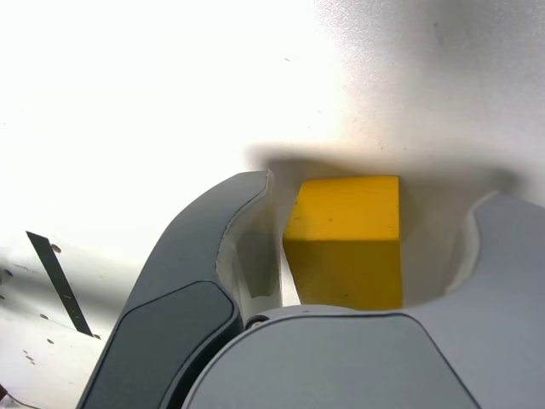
<question>I'd like to know the distance between the point at (62, 192) and the narrow black strip located at (58, 281). (Unit: centimetres) Round it.</question>
<answer>About 12 centimeters apart.</answer>
<question>How far from the camera would you say the point at (333, 95) is in centimetres? Round it.</question>
<answer>It's roughly 12 centimeters from the lens.</answer>
<question>The narrow black strip located at (58, 281) — depth in centimetres? Round it.</question>
<answer>I'd say 29 centimeters.</answer>
<question>Depth check: which is nearer the camera, the yellow cube located at (345, 239) or the point at (71, 340)?</question>
<answer>The yellow cube located at (345, 239) is closest.</answer>
